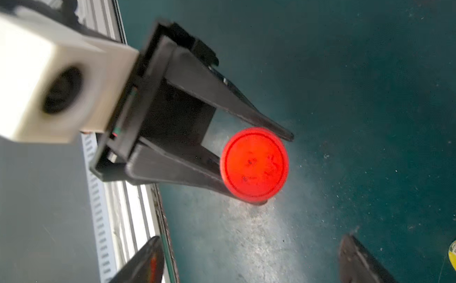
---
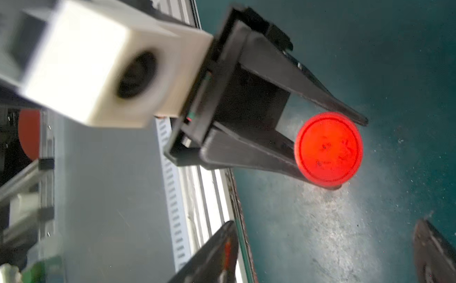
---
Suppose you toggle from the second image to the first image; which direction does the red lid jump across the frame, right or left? left
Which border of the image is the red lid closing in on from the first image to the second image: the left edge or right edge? right edge
